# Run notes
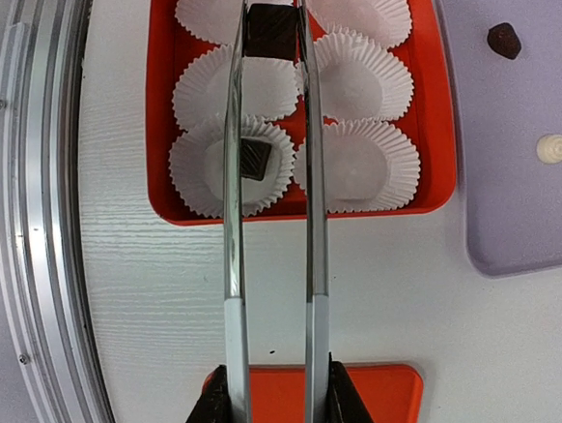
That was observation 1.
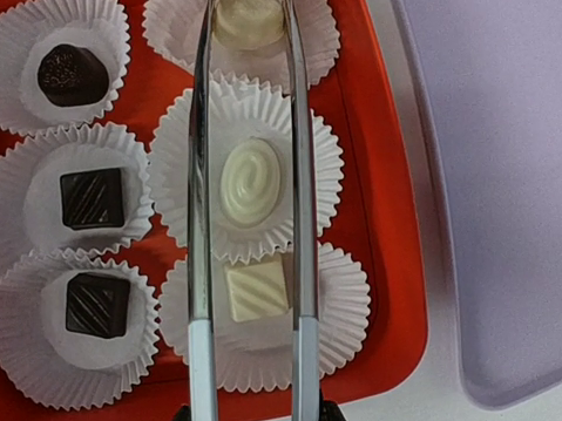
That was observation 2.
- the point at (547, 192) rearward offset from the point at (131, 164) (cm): 3
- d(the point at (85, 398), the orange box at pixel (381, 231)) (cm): 14
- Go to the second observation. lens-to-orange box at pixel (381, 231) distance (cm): 16
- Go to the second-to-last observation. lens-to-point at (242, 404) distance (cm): 7
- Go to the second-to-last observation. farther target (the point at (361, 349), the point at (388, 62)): point at (361, 349)
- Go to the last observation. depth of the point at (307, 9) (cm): 16
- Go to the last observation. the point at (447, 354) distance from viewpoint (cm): 19
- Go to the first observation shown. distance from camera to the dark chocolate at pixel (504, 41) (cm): 21
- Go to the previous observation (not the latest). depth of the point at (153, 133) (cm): 19
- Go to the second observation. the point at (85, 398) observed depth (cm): 15
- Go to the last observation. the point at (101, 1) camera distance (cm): 15
